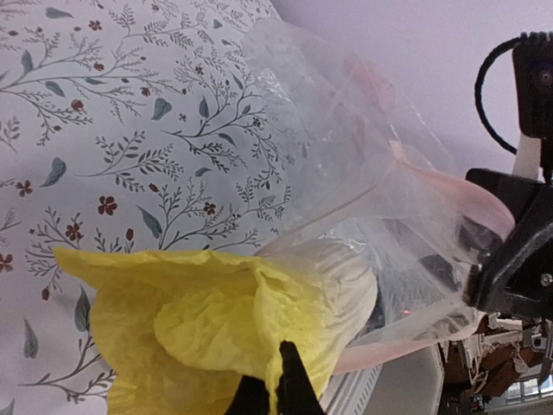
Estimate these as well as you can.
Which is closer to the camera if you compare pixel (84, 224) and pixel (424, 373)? Pixel (84, 224).
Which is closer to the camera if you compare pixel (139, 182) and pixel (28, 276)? Pixel (28, 276).
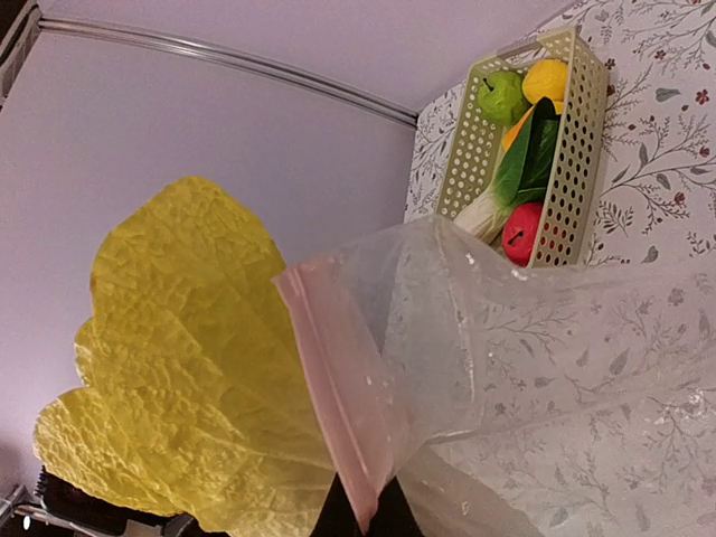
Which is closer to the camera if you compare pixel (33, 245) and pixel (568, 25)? Pixel (568, 25).
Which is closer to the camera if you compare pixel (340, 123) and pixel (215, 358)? Pixel (215, 358).
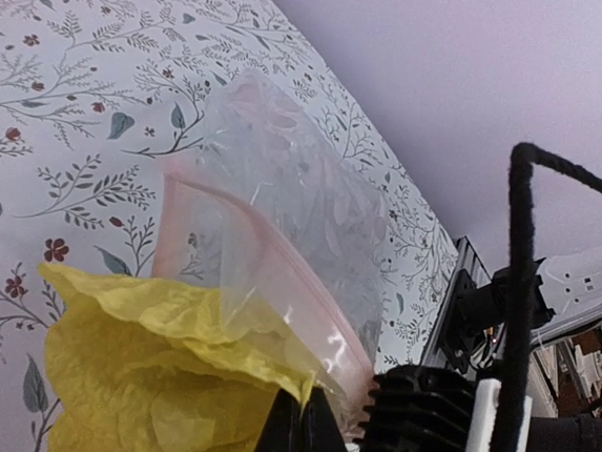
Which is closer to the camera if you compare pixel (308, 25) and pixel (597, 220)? Pixel (597, 220).
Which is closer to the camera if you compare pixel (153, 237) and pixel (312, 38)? Pixel (153, 237).
